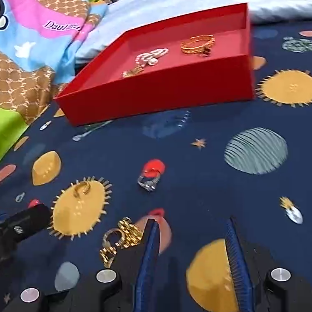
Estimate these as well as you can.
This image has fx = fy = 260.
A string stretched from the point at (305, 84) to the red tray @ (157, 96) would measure 155 millimetres.
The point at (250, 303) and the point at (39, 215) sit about 154 millimetres from each other.
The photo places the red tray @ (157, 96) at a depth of 265 millimetres.
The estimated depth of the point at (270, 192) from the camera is 160 millimetres.
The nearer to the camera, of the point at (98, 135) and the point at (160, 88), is the point at (160, 88).
